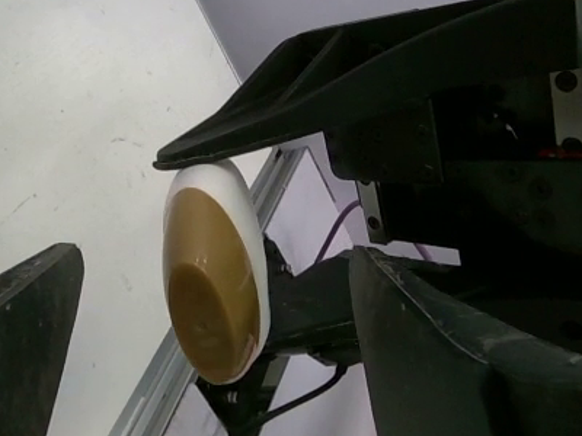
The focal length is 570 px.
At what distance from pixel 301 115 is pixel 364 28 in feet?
0.155

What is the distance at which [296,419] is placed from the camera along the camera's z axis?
2.003ft

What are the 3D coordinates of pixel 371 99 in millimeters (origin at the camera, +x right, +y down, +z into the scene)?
(23, -34, 165)

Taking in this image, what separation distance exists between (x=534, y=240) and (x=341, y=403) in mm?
567

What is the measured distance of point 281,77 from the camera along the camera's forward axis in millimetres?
202

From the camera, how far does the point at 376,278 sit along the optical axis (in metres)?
0.124

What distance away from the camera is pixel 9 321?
0.102m

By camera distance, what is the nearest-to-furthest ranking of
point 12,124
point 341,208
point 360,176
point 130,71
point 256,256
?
point 256,256
point 360,176
point 12,124
point 130,71
point 341,208

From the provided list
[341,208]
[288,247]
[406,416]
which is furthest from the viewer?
[341,208]

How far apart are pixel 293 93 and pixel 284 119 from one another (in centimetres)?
1.4

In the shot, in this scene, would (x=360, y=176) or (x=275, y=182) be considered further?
(x=275, y=182)

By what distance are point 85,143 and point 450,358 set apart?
1.256 ft

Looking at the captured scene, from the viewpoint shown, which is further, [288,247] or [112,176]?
[288,247]

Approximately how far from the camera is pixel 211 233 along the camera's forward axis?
0.146 metres

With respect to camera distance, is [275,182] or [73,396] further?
[275,182]

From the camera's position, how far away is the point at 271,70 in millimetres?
204

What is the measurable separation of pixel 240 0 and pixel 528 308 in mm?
572

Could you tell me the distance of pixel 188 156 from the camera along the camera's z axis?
0.166 m

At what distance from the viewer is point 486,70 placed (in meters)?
0.157

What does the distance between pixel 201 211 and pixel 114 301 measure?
0.288 meters

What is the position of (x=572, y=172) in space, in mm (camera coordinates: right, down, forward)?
(82, -14, 175)

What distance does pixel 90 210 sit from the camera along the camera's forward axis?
0.407 m

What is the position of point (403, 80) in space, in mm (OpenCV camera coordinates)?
(31, -39, 163)
